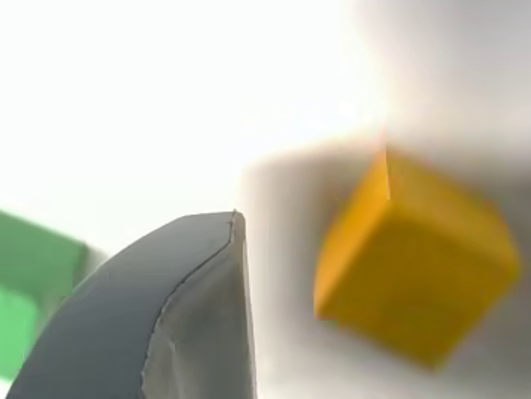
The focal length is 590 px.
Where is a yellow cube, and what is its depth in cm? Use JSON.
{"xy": [417, 260], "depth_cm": 15.2}
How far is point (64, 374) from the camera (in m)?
0.08
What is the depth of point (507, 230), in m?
0.18
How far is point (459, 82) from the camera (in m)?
0.17
